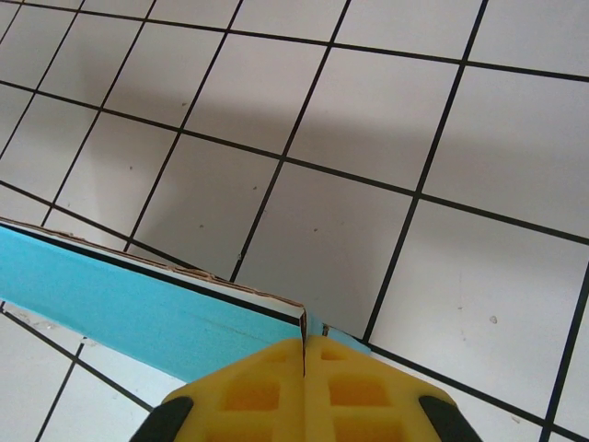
The camera is separated from the surface at (413,157) by 24.2 centimetres.
The camera is separated from the surface at (572,188) by 20.9 centimetres.
The camera is separated from the surface at (284,68) by 29.1 centimetres.
The camera is separated from the surface at (327,116) by 26.9 centimetres.
The camera is separated from the surface at (169,408) by 6.1 centimetres.
The camera is separated from the surface at (567,363) by 18.9 centimetres.
